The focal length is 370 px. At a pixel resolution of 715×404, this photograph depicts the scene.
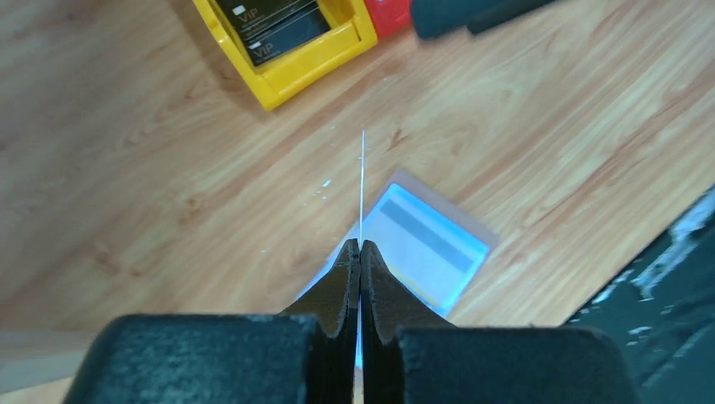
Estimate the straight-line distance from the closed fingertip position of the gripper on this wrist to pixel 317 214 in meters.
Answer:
0.173

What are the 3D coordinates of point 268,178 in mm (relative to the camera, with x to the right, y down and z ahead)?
(-86, -25, 330)

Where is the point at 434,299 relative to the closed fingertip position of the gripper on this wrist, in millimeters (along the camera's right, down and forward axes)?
(56, 55, 134)

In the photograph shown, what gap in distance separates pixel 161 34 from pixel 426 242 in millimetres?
348

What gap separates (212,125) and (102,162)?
112 millimetres

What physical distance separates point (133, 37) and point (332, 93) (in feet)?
0.750

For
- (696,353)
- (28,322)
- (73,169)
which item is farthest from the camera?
(73,169)

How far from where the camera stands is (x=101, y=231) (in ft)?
1.082

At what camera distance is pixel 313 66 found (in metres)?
0.315

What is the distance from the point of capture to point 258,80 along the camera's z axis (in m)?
0.301

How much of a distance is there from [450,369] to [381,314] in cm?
4.8

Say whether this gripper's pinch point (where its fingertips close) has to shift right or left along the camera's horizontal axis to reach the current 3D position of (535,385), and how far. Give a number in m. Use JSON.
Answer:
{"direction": "right", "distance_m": 0.016}

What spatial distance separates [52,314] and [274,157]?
0.235 meters

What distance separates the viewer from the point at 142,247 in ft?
1.060

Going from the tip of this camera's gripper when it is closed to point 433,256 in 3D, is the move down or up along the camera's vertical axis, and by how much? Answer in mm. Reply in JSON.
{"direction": "down", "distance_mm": 23}

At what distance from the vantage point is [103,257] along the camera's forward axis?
324 millimetres

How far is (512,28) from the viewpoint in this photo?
1.144ft

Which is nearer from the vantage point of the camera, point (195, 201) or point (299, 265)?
point (299, 265)

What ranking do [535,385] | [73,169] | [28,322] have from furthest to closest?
[73,169] > [28,322] > [535,385]

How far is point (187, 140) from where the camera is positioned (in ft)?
1.135

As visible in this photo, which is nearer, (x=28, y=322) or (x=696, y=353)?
(x=696, y=353)

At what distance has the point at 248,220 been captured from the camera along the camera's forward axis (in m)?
0.322

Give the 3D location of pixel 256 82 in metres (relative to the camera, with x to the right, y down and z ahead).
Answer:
(-0.089, -0.103, 0.301)

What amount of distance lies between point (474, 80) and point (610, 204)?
6.28 inches

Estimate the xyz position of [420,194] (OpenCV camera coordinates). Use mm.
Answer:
(48, -9, 310)

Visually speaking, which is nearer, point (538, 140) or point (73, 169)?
point (538, 140)

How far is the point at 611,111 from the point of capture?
1.050 ft
